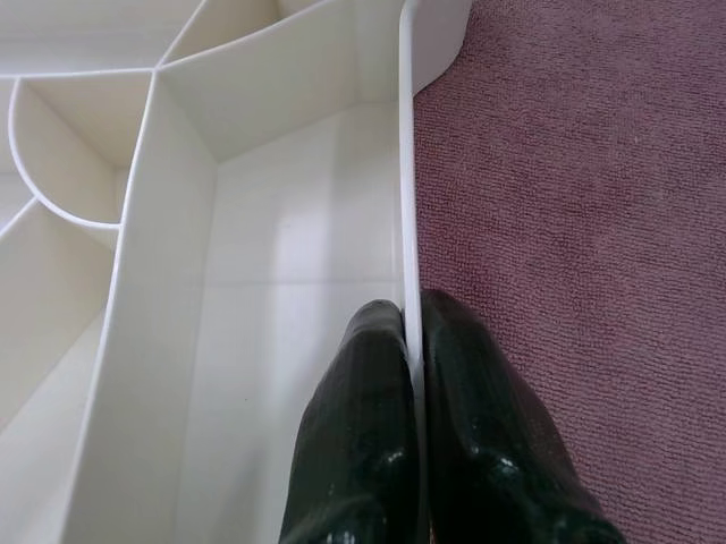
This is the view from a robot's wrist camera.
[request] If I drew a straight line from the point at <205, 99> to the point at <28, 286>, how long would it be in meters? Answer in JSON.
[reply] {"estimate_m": 0.075}
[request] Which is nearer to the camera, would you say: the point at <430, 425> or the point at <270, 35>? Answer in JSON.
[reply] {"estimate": "point at <430, 425>"}
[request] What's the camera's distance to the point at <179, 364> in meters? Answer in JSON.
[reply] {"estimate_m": 0.125}
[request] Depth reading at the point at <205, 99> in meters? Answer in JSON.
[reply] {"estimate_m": 0.143}
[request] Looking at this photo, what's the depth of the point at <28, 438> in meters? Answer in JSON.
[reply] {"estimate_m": 0.132}
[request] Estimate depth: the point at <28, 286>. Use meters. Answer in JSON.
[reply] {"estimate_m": 0.130}
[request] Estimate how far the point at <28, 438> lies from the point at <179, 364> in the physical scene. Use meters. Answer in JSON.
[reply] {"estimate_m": 0.052}
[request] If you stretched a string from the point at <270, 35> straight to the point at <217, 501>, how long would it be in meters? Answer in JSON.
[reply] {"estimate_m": 0.127}
